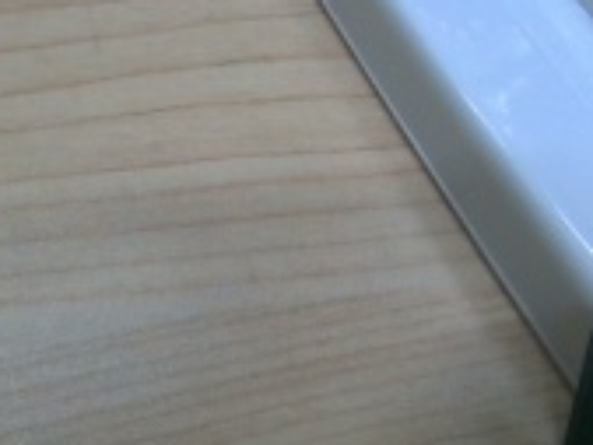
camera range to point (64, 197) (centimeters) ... 11
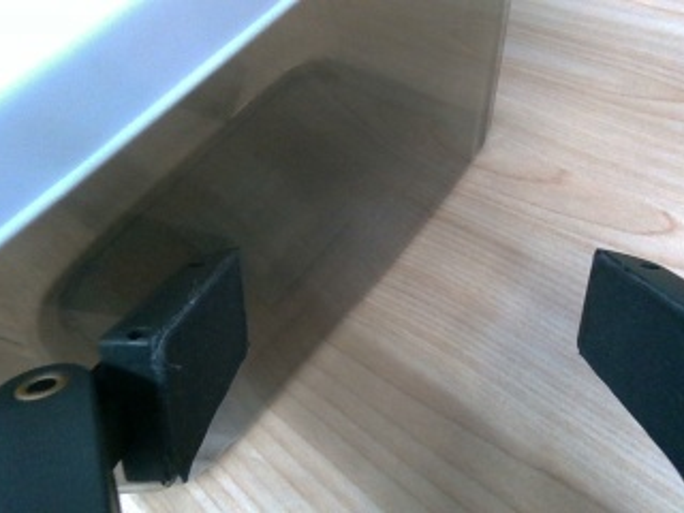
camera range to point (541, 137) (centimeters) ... 19
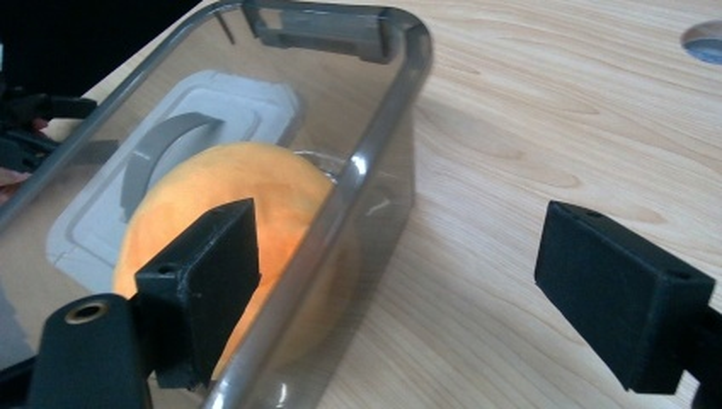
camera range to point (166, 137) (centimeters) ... 30
